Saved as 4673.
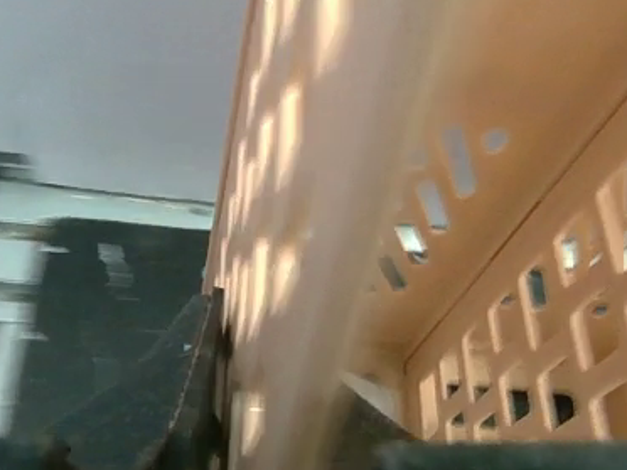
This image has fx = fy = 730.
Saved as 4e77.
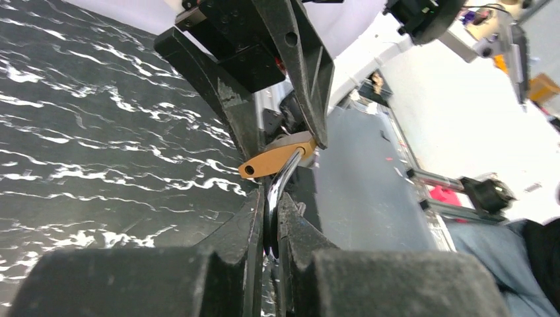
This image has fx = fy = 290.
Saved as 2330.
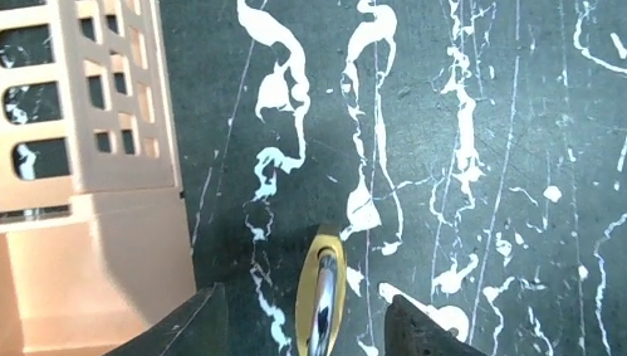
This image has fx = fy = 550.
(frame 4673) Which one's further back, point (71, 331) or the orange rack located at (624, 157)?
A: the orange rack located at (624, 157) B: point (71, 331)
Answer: B
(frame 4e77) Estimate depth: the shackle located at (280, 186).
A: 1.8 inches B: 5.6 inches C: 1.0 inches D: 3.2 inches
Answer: B
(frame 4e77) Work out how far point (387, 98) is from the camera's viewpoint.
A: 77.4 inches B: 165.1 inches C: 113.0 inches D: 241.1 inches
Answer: C
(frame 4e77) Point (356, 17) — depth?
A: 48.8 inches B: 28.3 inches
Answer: B
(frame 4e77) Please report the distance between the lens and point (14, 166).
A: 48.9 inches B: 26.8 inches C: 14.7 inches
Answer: C
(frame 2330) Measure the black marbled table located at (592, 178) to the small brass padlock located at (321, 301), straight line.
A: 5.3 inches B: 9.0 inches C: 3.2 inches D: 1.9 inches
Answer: A
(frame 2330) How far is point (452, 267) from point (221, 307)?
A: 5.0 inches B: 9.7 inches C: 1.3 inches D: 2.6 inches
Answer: A
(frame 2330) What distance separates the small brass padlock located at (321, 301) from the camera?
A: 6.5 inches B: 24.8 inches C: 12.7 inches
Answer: A
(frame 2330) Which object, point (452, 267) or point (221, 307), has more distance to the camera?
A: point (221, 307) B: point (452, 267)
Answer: B
